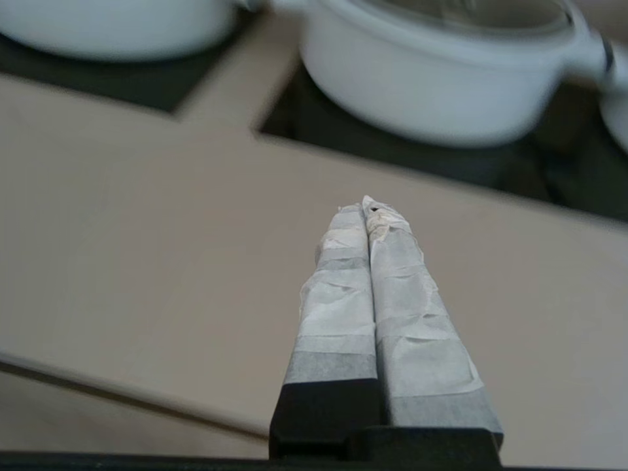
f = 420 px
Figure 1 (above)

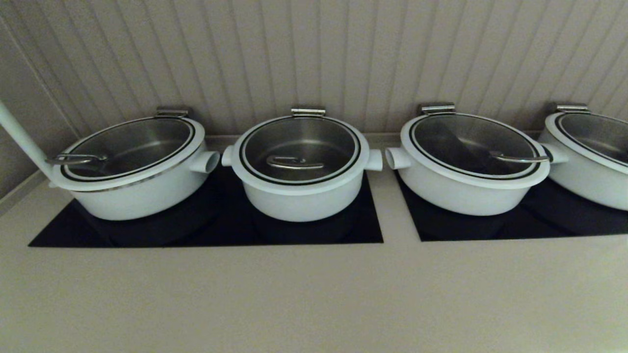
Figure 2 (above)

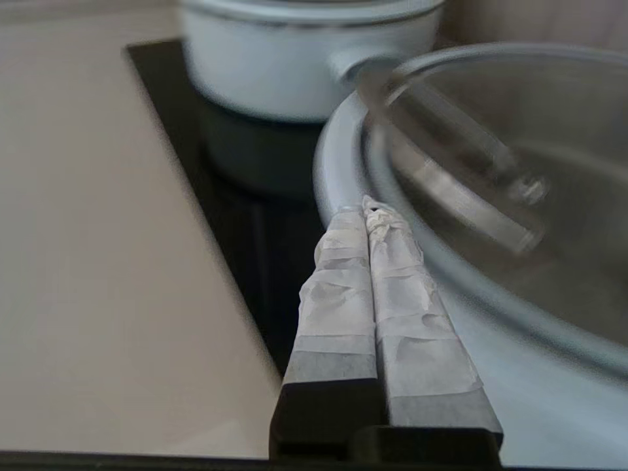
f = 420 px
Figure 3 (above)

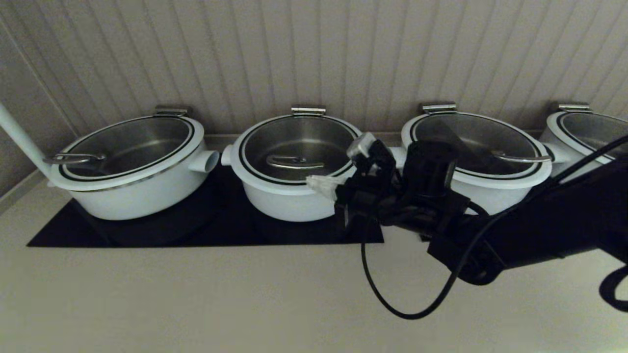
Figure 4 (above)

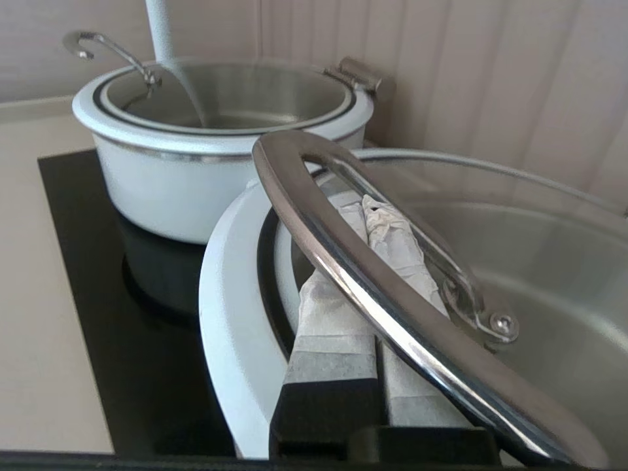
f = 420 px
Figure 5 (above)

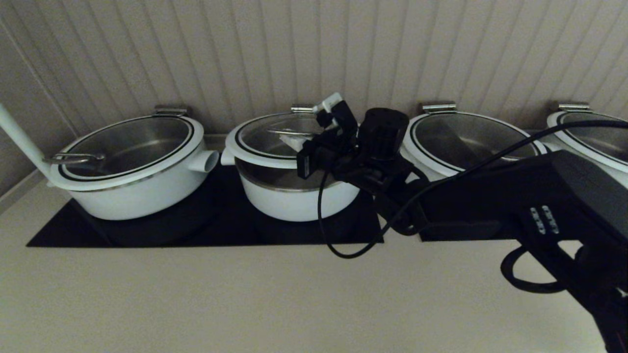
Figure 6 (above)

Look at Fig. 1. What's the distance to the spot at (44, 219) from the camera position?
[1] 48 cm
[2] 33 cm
[2]
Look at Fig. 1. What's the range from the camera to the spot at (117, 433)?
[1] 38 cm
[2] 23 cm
[2]
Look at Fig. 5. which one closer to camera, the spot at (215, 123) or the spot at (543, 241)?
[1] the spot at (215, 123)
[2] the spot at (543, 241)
[2]
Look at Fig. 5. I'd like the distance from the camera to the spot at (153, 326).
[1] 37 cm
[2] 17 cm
[1]
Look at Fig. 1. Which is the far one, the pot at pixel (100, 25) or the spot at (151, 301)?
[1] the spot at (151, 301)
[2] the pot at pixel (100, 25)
[2]
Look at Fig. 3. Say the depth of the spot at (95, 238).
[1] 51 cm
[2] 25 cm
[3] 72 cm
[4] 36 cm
[4]
